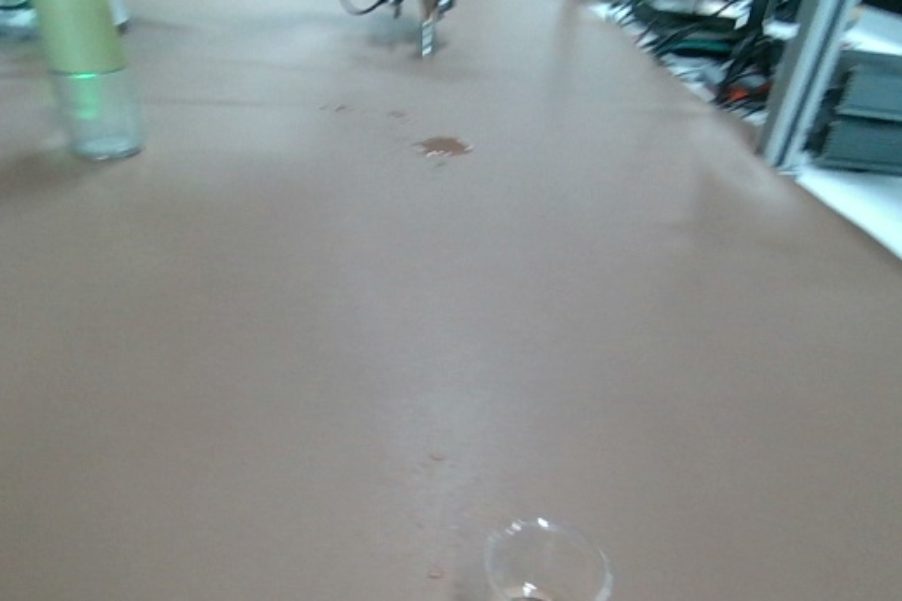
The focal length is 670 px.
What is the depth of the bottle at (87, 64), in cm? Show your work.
Real size ≈ 6.9 cm
Edge pixels: (51, 74), (123, 56)
Size in pixels = √((123 - 51)² + (74 - 56)²) = 74 px
Distance from the camera = focal length · real size / size in pixels = 670 · 6.9 / 74 = 62.5 cm
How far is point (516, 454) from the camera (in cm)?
40.3
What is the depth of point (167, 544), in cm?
33.5
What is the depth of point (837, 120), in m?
0.84
